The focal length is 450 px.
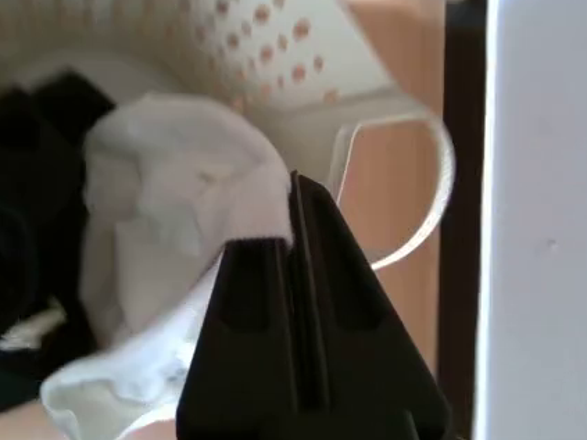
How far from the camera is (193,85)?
587 millimetres

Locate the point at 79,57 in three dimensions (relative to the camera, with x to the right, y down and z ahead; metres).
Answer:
(-0.266, -0.203, 0.537)

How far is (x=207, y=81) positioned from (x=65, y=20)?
0.18 meters

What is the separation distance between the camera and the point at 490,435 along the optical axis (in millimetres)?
795

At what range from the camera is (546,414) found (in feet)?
2.36

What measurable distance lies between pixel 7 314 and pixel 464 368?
778mm

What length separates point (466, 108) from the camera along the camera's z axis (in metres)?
0.85

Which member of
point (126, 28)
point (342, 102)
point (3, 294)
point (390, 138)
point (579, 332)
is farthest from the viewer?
point (390, 138)

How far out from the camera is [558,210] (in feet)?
2.32

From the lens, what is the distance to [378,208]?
0.82 metres

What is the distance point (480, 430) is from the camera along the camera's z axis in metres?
0.81

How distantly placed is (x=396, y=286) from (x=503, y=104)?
1.181 feet

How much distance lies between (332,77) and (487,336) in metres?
0.58

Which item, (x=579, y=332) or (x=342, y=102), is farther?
(x=579, y=332)

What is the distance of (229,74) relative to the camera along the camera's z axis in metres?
0.53

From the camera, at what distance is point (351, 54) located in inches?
15.80

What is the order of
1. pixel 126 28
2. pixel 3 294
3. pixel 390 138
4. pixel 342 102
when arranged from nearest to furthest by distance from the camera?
pixel 3 294 → pixel 342 102 → pixel 126 28 → pixel 390 138

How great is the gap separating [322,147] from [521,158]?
46.8 centimetres

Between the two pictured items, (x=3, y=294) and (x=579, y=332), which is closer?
(x=3, y=294)

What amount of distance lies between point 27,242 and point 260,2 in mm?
318

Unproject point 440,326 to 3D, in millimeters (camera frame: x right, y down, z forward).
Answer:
(273, 200, 880)

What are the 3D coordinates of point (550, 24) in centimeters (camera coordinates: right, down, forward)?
(39.4, -30.3, 72.7)
